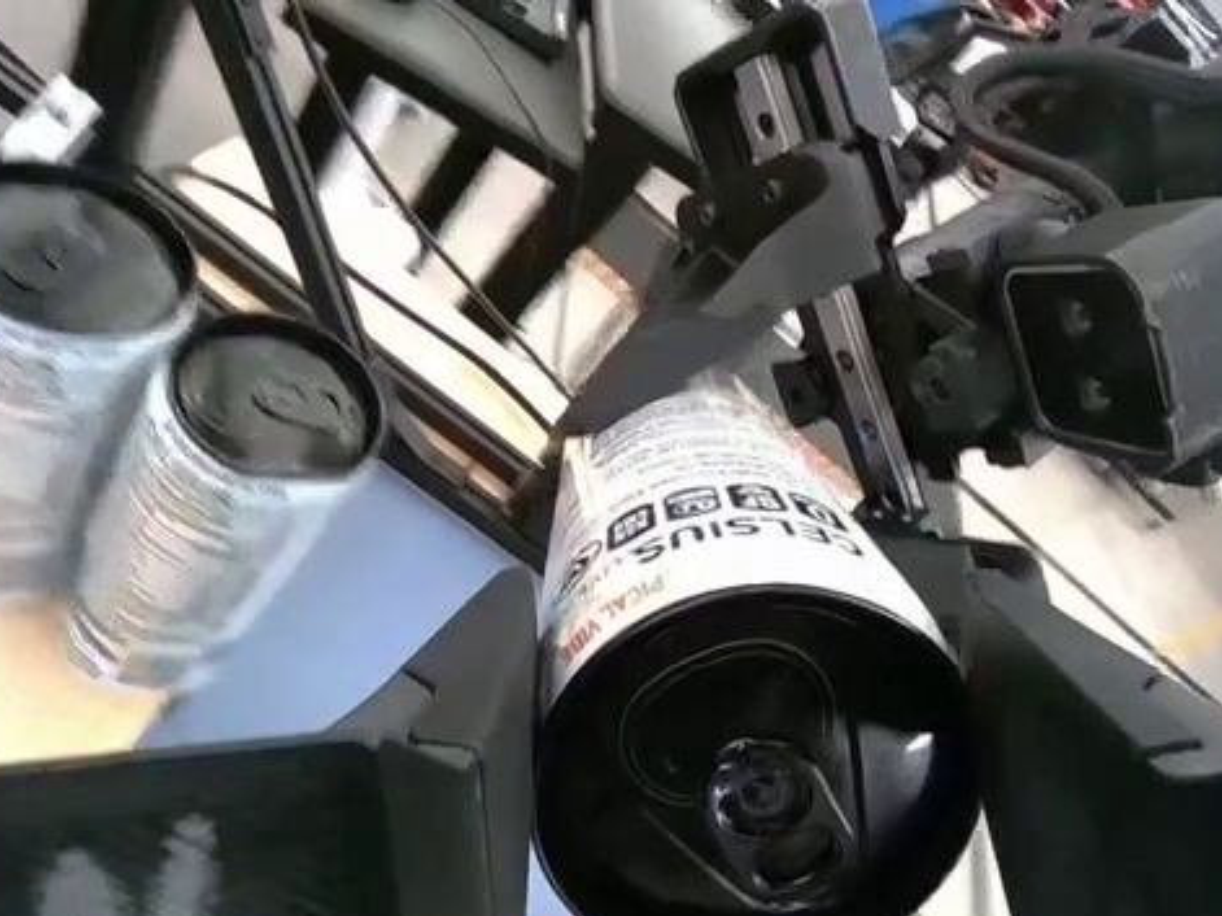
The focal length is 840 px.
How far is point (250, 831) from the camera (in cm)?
3.9
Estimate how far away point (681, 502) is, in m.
0.110
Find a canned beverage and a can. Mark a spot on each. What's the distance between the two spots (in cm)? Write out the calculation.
Canned beverage: at (258, 429), depth ≈ 20.5 cm
Can: at (50, 299), depth ≈ 18.8 cm
Offset in the image plane ≈ 4.9 cm
Depth offset = 20.5 - 18.8 = 1.7 cm
Distance = √(offset in the image plane² + depth offset²) = √(4.9² + 1.7²) = 5.2 cm
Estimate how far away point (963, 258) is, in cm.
21.1
